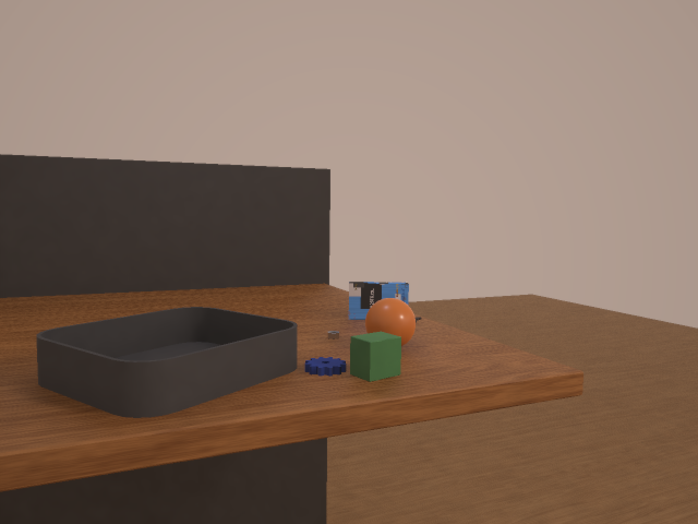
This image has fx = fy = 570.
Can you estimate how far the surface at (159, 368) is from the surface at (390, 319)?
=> ~31 cm
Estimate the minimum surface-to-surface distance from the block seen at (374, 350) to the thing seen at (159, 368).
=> ~6 cm
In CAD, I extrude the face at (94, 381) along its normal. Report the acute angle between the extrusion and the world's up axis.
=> ~90 degrees
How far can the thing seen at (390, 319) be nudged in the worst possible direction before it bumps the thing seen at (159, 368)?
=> ~11 cm
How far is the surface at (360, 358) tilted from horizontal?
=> ~90 degrees
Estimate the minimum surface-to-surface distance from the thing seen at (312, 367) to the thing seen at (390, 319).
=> ~8 cm
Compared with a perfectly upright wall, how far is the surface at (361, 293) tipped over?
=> ~0 degrees
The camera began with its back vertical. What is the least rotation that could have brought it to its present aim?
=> ~6 degrees
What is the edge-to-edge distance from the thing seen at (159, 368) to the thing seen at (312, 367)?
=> ~1 cm
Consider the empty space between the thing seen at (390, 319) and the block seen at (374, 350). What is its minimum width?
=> ~6 cm
